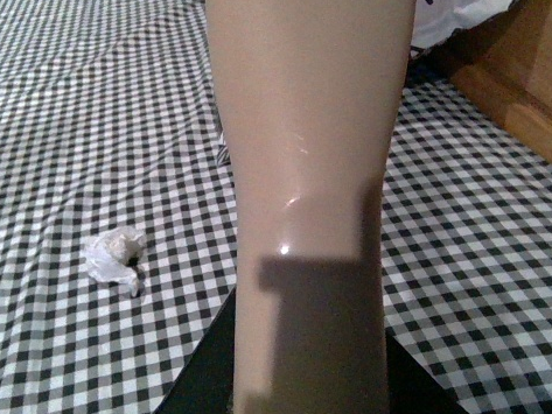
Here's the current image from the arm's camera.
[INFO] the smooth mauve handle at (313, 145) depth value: 74 mm
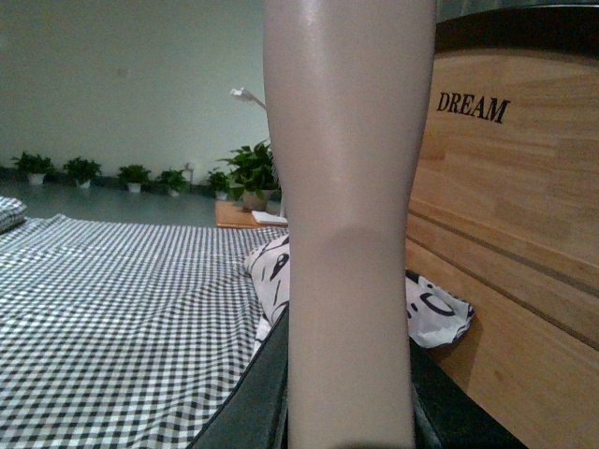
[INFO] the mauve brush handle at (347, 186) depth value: 73 mm
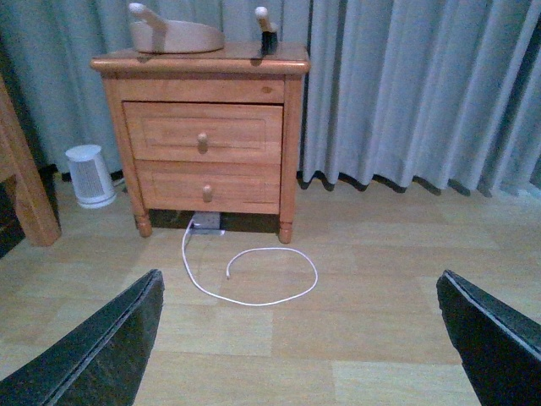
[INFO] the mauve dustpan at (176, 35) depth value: 766 mm
